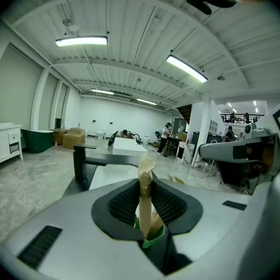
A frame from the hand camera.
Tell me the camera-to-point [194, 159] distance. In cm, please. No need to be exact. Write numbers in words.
Two hundred eighty centimetres.
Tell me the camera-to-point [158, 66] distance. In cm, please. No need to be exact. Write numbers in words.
Two hundred four centimetres.
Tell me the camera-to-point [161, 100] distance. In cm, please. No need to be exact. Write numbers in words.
Four hundred thirty-two centimetres.
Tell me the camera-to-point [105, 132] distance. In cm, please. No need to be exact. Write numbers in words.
Five hundred twenty-one centimetres.
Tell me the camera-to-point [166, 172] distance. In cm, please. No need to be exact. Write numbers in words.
Two hundred thirty-four centimetres.
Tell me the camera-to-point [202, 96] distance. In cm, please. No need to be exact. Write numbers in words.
Two hundred eighty-two centimetres.
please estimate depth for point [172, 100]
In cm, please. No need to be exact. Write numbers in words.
Four hundred forty-four centimetres.
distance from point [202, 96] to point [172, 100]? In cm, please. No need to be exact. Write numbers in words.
One hundred eighty-three centimetres.
